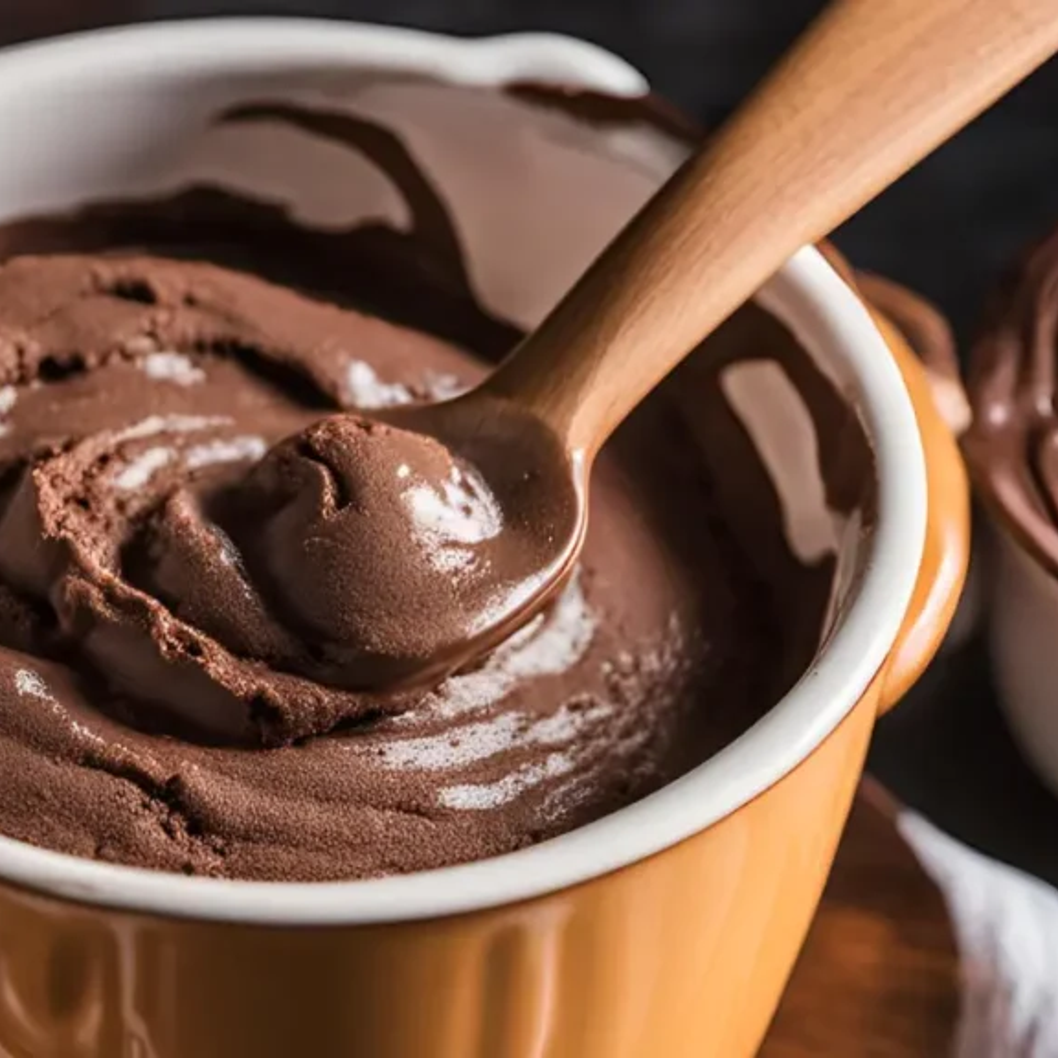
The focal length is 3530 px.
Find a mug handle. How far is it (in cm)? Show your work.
Position in the image: (941, 509)
Opposite edges: (888, 708), (913, 298)
Size in pixels = √((913 - 888)² + (708 - 298)²) = 411 px
True size ≈ 4.3 cm
Distance = focal length · true size / size in pixels = 3530 · 4.3 / 411 = 36.9 cm
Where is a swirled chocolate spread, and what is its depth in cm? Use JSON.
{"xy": [202, 550], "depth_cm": 36.6}
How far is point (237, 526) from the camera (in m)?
0.372
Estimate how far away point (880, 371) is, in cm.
38.0
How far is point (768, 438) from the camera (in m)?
0.399
